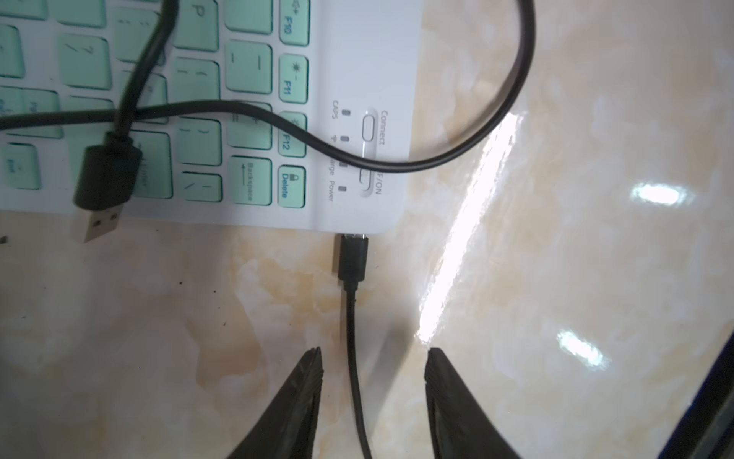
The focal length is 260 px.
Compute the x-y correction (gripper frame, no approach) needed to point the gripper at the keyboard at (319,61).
Left by 0.7 inches, then up by 3.7 inches.
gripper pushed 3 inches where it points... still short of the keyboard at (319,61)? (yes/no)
No.
